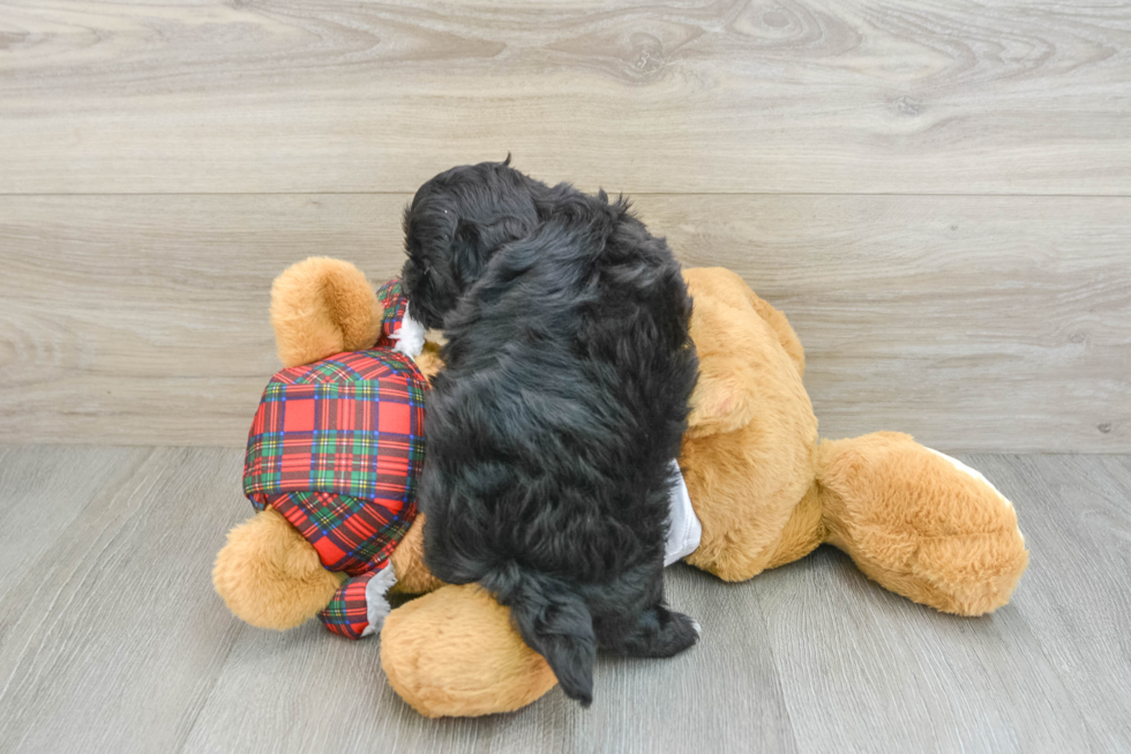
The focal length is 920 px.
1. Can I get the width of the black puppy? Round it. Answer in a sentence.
My estimate is 14cm.
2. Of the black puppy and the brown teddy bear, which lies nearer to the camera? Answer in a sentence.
The black puppy is the nearer one.
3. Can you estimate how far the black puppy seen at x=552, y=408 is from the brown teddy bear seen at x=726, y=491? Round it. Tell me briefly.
Somewhere around 15cm.
